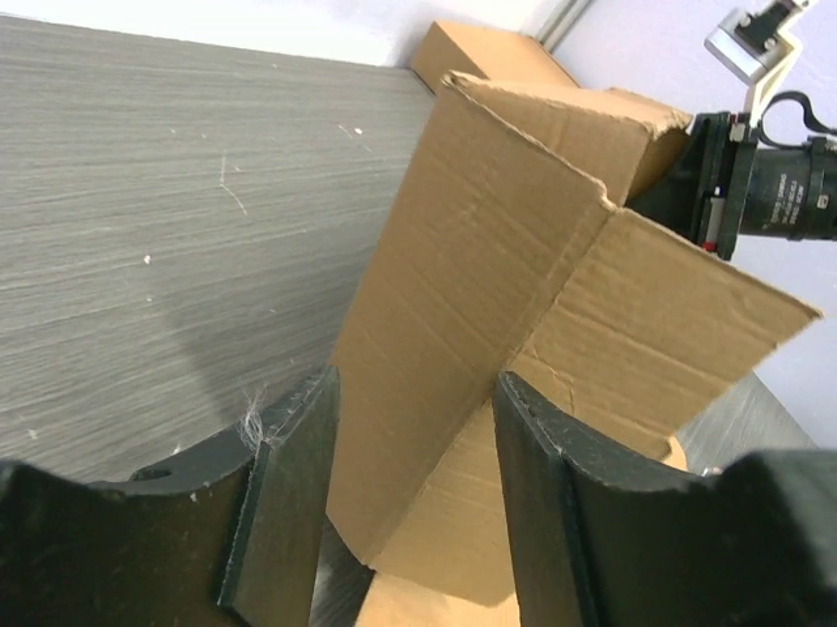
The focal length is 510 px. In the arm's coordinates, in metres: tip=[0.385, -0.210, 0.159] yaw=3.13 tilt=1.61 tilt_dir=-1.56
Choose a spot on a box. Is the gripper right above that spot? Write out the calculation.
Box: at (513, 261)
Spot straight below the gripper: (256, 526)
Gap right in the image: about 0.009 m
Gap up in the image: about 0.018 m
Image right, in the arm's axes = (cos(yaw), sin(yaw)) = (cos(3.13), sin(3.13)) = (-1.000, 0.012)
Image up, in the arm's axes = (-sin(yaw), cos(yaw)) = (-0.012, -1.000)
Move = gap right * image right + gap up * image up = 0.009 * (-1.000, 0.012) + 0.018 * (-0.012, -1.000) = (-0.009, -0.018) m
Target = tip + move = (0.385, -0.210) + (-0.009, -0.018) = (0.376, -0.228) m
Length of the move = sqrt((-0.009)^2 + (-0.018)^2) = 0.02012 m
Lined up (within 0.02 m)? 0.02012 >= 0.02, so no
